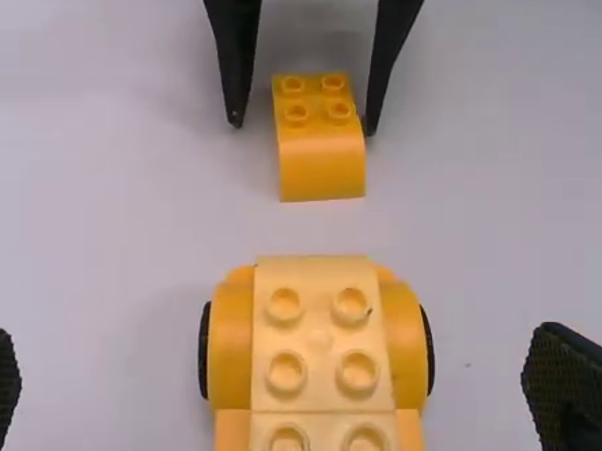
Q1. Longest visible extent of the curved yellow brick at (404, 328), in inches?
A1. That's around 1.2 in.

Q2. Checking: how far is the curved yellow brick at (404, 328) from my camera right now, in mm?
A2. The curved yellow brick at (404, 328) sits about 131 mm away.

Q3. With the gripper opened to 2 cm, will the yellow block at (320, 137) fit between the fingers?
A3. no

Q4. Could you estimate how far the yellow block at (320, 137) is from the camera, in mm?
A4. 194 mm from the camera.

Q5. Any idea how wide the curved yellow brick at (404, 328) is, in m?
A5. roughly 0.010 m

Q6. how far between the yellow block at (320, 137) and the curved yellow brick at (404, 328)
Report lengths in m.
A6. Around 0.082 m, point to point.

